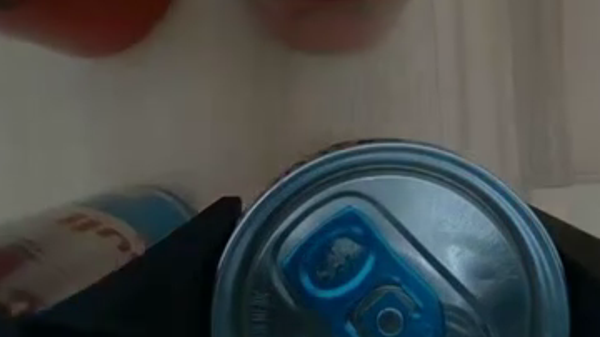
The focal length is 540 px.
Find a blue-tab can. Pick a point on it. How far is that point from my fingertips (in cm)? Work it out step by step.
Where the fingertips would meet: pixel (385, 230), depth: about 11.0 cm
Blue-tab can: pixel (392, 302), depth: about 7.4 cm
Ahead = object depth - fingertip depth = 7.4 - 11.0 = -3.6 cm
Right of the fingertips: about -0.2 cm
Down from the fingertips: about 0.4 cm
Straight-line distance = sqrt(ahead^2 + right^2 + down^2) = sqrt((-3.6)^2 + (-0.2)^2 + 0.4^2) = 3.6 cm
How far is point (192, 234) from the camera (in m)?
0.082
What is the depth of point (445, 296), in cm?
7.5
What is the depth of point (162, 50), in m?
0.206
